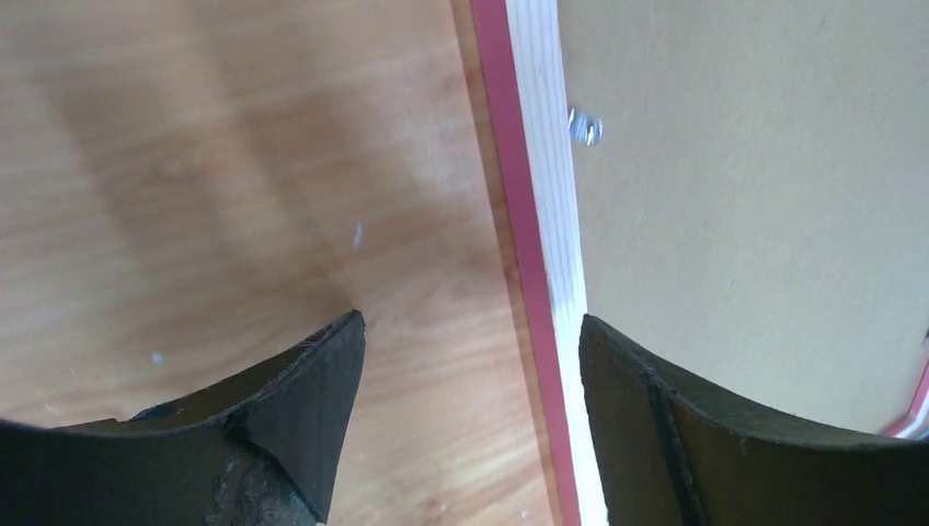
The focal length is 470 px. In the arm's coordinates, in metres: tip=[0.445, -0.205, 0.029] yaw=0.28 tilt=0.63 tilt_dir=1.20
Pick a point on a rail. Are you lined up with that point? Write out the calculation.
Rail: pixel (537, 197)
Where the gripper would land if lowered vertically: (448, 299)
Offset right in the picture ≈ 0.024 m
Offset up in the picture ≈ 0.037 m
Picture right, in the arm's axes = (cos(yaw), sin(yaw)) = (cos(0.28), sin(0.28)) = (0.961, 0.276)
Picture up, in the arm's axes = (-sin(yaw), cos(yaw)) = (-0.276, 0.961)
Move = offset right × picture right + offset up × picture up = 0.024 × (0.961, 0.276) + 0.037 × (-0.276, 0.961) = (0.013, 0.042) m
Goal = tip + move = (0.445, -0.205) + (0.013, 0.042) = (0.458, -0.163) m
Distance to move = √(0.013² + 0.042²) = 0.044 m
Lined up (within 0.02 m)? 0.044 ≥ 0.02, so no
